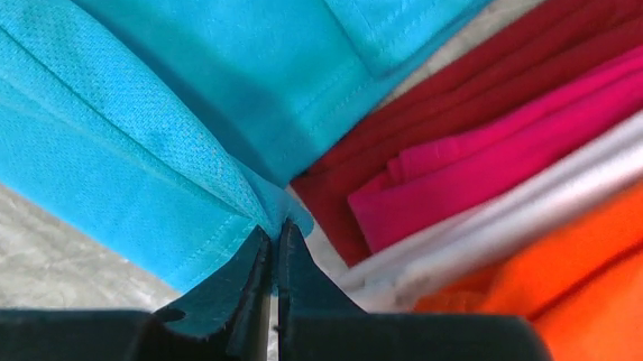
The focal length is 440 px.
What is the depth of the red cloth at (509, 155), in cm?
15.1
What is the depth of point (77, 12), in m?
0.132
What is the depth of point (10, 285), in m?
0.196
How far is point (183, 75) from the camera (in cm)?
15.6
